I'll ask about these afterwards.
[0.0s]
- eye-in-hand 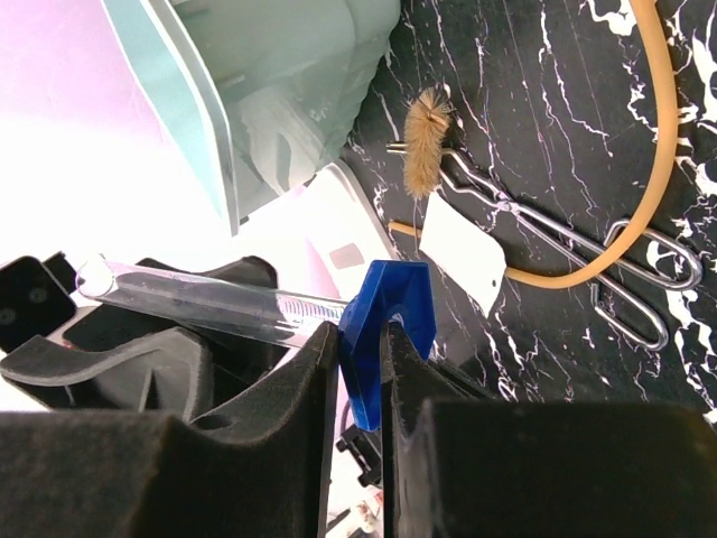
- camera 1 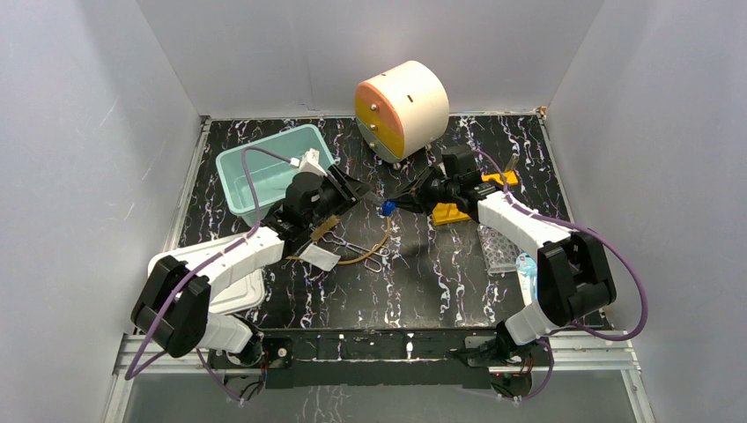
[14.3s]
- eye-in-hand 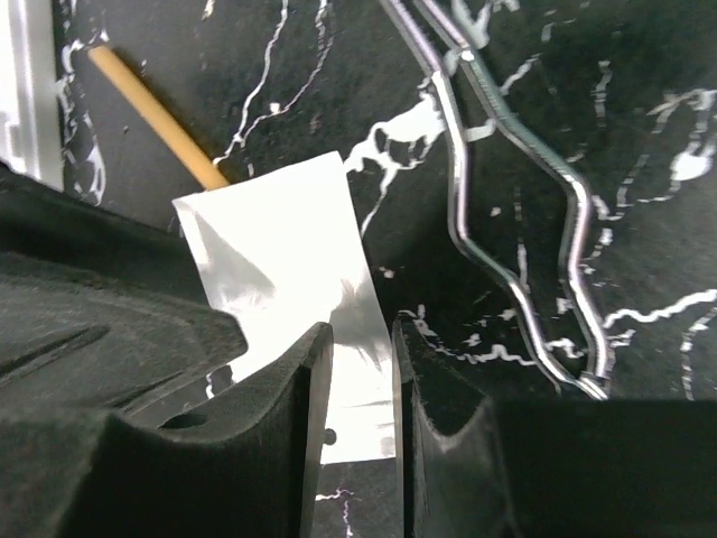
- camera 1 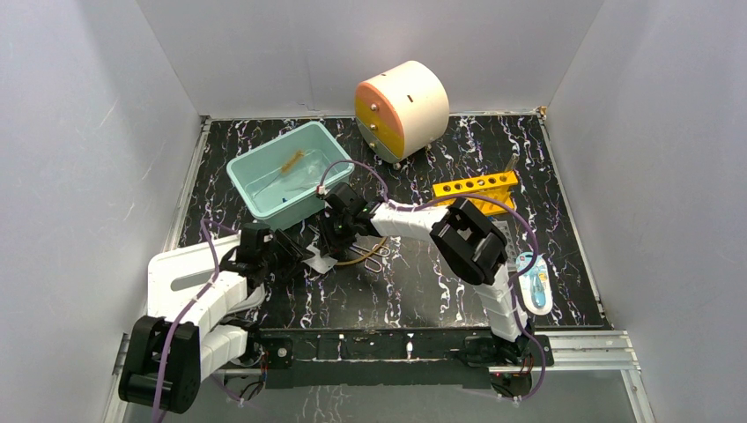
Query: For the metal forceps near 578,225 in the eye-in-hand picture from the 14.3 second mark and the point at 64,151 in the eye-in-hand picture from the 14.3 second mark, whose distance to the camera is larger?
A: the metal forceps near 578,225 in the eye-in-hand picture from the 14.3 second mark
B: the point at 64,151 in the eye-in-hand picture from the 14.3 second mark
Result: B
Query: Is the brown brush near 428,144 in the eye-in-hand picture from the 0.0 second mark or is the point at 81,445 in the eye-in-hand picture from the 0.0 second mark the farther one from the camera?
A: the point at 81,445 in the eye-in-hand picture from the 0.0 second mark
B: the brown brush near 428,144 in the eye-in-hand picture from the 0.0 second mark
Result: B
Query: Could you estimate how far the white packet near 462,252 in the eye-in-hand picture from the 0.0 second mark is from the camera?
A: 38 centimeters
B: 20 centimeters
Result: A
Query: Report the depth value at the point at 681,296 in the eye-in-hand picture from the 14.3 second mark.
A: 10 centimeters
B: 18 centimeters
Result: A
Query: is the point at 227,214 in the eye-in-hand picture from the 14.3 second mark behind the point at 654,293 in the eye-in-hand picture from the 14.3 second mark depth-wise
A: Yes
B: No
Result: A
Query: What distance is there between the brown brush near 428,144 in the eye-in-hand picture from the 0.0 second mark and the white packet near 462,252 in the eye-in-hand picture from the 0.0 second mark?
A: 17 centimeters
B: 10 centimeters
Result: B
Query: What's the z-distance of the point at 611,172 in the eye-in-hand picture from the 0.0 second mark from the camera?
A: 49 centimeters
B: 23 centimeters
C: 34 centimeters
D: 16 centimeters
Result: B
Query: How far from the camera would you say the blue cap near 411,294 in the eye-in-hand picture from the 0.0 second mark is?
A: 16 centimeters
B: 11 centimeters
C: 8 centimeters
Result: A
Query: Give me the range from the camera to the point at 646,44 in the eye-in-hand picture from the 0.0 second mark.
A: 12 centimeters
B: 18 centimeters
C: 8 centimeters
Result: B
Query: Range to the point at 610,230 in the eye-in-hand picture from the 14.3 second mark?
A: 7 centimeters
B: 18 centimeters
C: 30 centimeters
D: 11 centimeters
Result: D
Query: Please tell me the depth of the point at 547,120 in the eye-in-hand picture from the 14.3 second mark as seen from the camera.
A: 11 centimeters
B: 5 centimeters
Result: A
